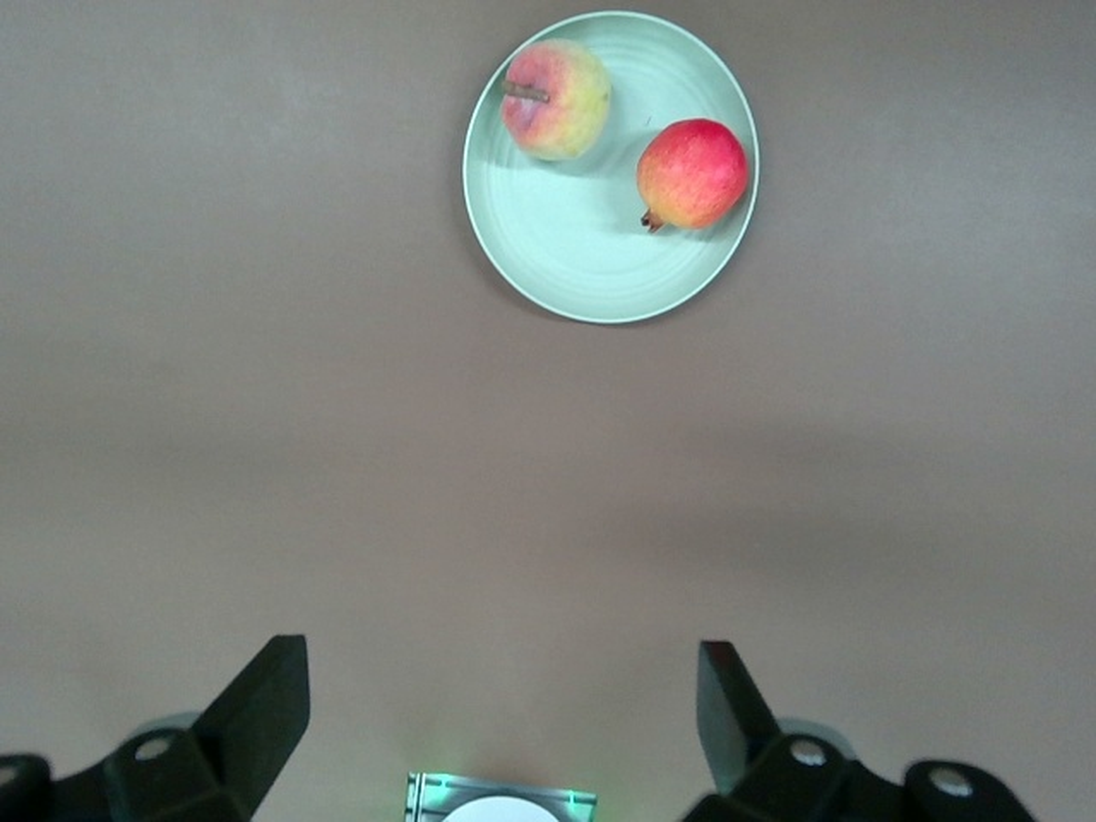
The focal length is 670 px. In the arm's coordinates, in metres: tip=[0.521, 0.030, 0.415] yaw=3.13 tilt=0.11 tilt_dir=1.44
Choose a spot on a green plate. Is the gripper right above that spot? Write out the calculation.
Green plate: at (557, 226)
Going straight down, the gripper lands at: (540, 373)
Offset right in the picture ≈ 0.016 m
Offset up in the picture ≈ 0.120 m
Picture right, in the arm's axes = (cos(yaw), sin(yaw)) = (cos(3.13), sin(3.13)) = (-1.000, 0.012)
Picture up, in the arm's axes = (-sin(yaw), cos(yaw)) = (-0.012, -1.000)
Move = offset right * picture right + offset up * picture up = 0.016 * (-1.000, 0.012) + 0.120 * (-0.012, -1.000) = (-0.017, -0.120) m
Goal = tip + move = (0.521, 0.030) + (-0.017, -0.120) = (0.504, -0.090) m
Length of the move = sqrt((-0.017)^2 + (-0.120)^2) = 0.121 m
Lined up (within 0.02 m)? 0.121 >= 0.02, so no
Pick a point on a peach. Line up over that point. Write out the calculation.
Peach: at (557, 84)
Going straight down, the gripper lands at: (540, 373)
Offset right in the picture ≈ 0.017 m
Offset up in the picture ≈ 0.212 m
Picture right, in the arm's axes = (cos(yaw), sin(yaw)) = (cos(3.13), sin(3.13)) = (-1.000, 0.012)
Picture up, in the arm's axes = (-sin(yaw), cos(yaw)) = (-0.012, -1.000)
Move = offset right * picture right + offset up * picture up = 0.017 * (-1.000, 0.012) + 0.212 * (-0.012, -1.000) = (-0.020, -0.212) m
Goal = tip + move = (0.521, 0.030) + (-0.020, -0.212) = (0.501, -0.182) m
Length of the move = sqrt((-0.020)^2 + (-0.212)^2) = 0.213 m
Lined up before moving (within 0.02 m)? 0.213 >= 0.02, so no
